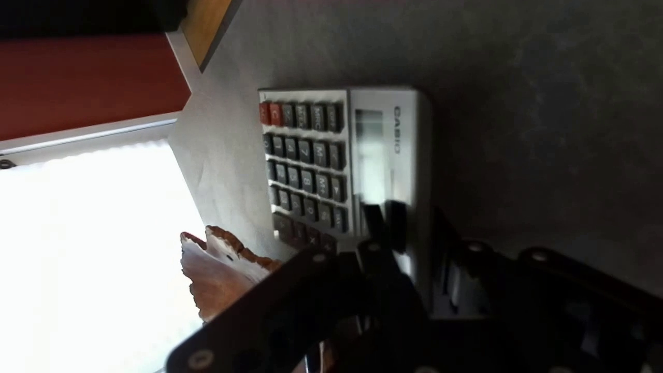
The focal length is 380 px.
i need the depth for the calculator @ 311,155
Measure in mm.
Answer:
Roughly 202 millimeters from the viewpoint.
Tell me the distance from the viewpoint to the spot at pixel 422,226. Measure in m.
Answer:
About 0.150 meters from the camera.
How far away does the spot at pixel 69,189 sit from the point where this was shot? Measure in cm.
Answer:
Depth: 180.9 centimeters.
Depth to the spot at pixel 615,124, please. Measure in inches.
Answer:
It's roughly 4.6 inches from the lens.
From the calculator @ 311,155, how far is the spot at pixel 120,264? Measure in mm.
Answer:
Roughly 1965 millimeters in a straight line.
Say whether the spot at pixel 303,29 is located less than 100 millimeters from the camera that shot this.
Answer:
No.
